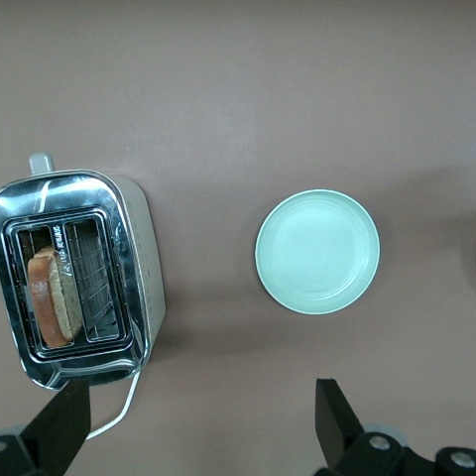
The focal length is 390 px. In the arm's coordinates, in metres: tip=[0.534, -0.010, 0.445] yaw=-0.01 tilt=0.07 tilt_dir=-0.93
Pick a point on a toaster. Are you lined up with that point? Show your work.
Toaster: pixel (77, 279)
Spot straight below the gripper: (210, 241)
Error right in the image ~ -0.152 m
Error up in the image ~ -0.017 m
Image right, in the arm's axes = (cos(yaw), sin(yaw)) = (cos(-0.01), sin(-0.01)) = (1.000, -0.010)
Image up, in the arm's axes = (-sin(yaw), cos(yaw)) = (0.010, 1.000)
Move = error right * image right + error up * image up = -0.152 * (1.000, -0.010) + (-0.017) * (0.010, 1.000) = (-0.152, -0.015) m
New position = tip + move = (0.534, -0.010) + (-0.152, -0.015) = (0.382, -0.025) m
Distance to move = sqrt((-0.152)**2 + (-0.015)**2) = 0.153 m
Lined up (within 0.02 m)? 0.153 >= 0.02, so no
